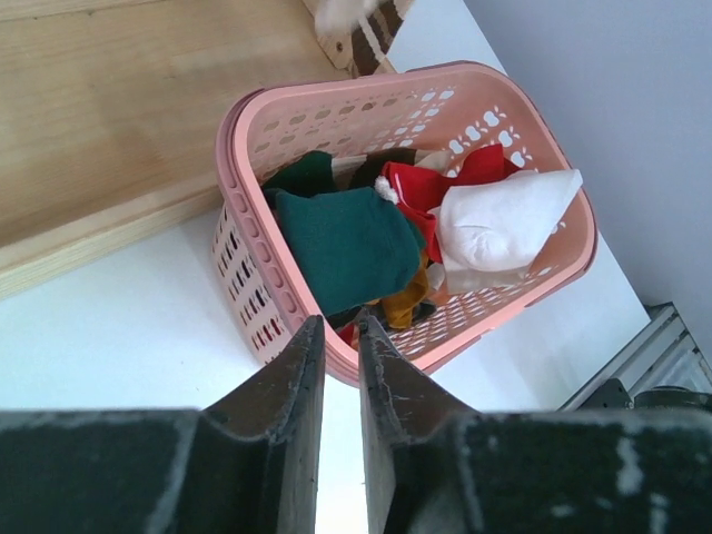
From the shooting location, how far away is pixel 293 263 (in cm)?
25.6

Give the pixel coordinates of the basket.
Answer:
(339, 323)

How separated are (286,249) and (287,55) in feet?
1.199

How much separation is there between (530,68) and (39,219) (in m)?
0.716

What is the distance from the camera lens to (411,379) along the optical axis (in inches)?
3.66

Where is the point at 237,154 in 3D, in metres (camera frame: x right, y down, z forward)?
(-0.066, -0.062, 0.263)

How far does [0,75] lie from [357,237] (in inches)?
12.93

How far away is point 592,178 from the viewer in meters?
0.755

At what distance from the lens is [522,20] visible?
0.746 meters

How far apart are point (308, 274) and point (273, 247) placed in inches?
2.12

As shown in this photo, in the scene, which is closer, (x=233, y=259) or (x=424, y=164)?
(x=233, y=259)

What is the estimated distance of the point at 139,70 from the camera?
1.458 feet

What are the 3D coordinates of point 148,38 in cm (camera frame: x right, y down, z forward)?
(-20.3, -22.4, 46.1)

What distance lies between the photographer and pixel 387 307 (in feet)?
1.349

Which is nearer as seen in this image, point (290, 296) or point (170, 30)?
point (290, 296)

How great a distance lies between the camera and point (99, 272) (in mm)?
373

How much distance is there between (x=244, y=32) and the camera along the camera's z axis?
518mm
